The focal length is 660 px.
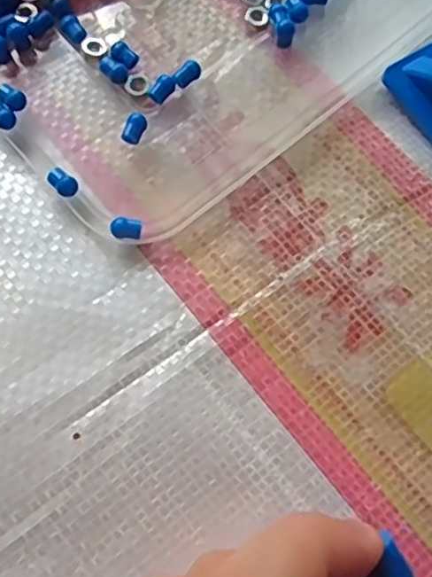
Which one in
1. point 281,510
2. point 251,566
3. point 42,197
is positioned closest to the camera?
point 251,566

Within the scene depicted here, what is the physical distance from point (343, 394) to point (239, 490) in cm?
3.3

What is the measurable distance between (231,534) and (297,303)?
0.056 meters

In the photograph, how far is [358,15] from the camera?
0.195m

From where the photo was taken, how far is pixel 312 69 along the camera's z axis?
18.6 centimetres

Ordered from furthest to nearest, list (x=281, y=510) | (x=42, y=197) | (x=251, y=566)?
(x=42, y=197), (x=281, y=510), (x=251, y=566)

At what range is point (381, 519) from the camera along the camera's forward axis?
5.92 inches

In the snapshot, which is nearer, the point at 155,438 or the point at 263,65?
the point at 155,438

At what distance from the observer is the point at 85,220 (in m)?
0.172

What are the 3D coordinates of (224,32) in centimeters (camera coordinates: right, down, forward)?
(0.3, -7.5, 19.1)

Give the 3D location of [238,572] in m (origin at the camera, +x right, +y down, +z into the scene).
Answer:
(0.003, 0.041, 0.097)

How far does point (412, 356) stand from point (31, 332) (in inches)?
3.66

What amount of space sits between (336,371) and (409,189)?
55 mm

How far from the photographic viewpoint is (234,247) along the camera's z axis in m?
0.170

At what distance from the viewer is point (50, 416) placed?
0.154 m

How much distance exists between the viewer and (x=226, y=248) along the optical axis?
17.0 centimetres

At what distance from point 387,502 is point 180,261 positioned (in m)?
0.076

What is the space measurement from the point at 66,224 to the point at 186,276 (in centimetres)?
3.4

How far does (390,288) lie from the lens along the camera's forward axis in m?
0.167

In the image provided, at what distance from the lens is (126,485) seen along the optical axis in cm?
15.1

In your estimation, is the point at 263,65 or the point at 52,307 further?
the point at 263,65

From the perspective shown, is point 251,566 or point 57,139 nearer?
point 251,566

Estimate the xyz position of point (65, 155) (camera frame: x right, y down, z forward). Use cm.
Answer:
(-4.1, -3.6, 17.7)
